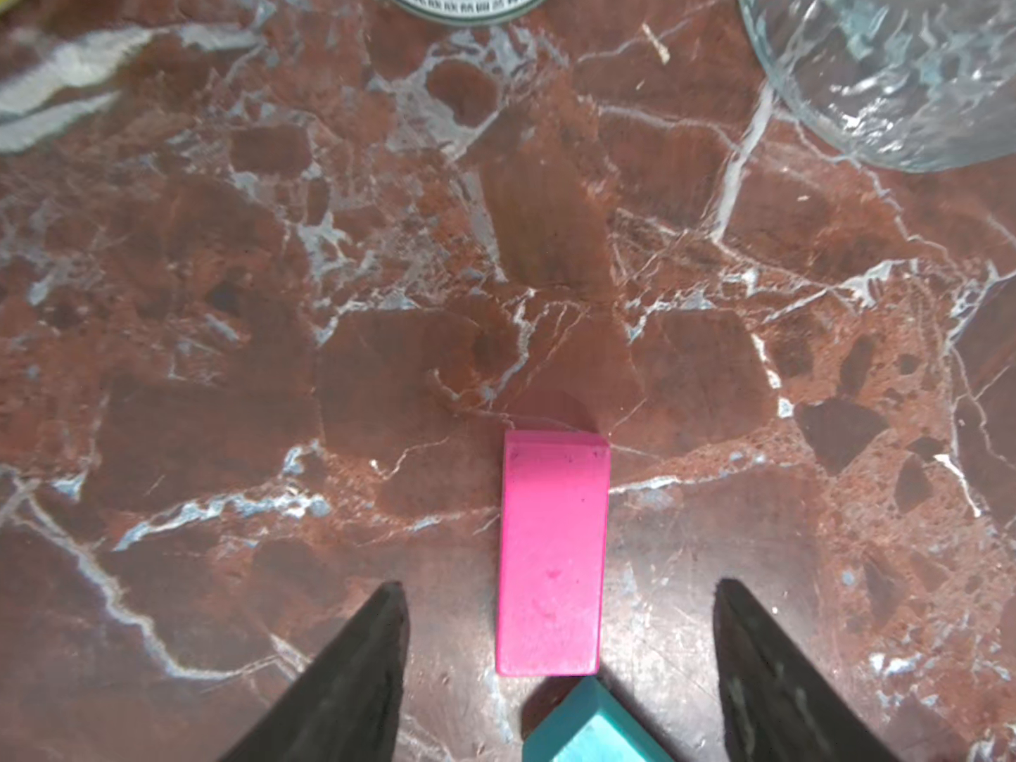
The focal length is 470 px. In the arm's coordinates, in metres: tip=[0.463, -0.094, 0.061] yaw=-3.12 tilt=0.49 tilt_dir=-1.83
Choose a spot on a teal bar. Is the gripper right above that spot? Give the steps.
Teal bar: at (589, 731)
Where the gripper would land: (542, 537)
Gap right in the image ~ 0.013 m
Gap up in the image ~ -0.052 m
Image right, in the arm's axes = (cos(yaw), sin(yaw)) = (cos(-3.12), sin(-3.12)) = (-1.000, -0.022)
Image up, in the arm's axes = (-sin(yaw), cos(yaw)) = (0.022, -1.000)
Move = gap right * image right + gap up * image up = 0.013 * (-1.000, -0.022) + (-0.052) * (0.022, -1.000) = (-0.014, 0.052) m
New position = tip + move = (0.463, -0.094) + (-0.014, 0.052) = (0.449, -0.042) m
Length of the move = sqrt((-0.014)**2 + 0.052**2) = 0.054 m
Lined up (within 0.02 m)? 0.054 >= 0.02, so no
